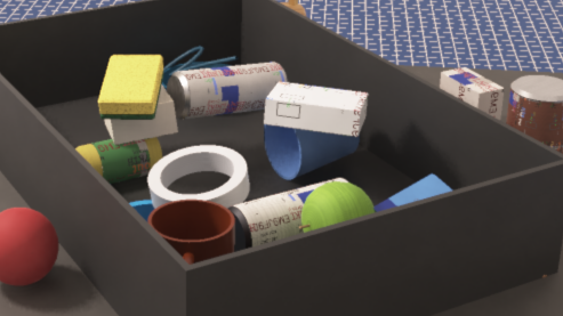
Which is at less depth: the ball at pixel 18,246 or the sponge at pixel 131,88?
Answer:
the ball
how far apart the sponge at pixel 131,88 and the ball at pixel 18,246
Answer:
25.1 cm
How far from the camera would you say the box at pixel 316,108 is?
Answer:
115.9 cm
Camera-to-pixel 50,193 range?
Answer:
110.7 cm
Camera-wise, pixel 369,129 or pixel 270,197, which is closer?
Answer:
pixel 270,197
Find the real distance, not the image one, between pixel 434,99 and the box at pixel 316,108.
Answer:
13.0 cm
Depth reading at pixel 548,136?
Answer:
119.4 cm
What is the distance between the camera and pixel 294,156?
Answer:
127.6 cm
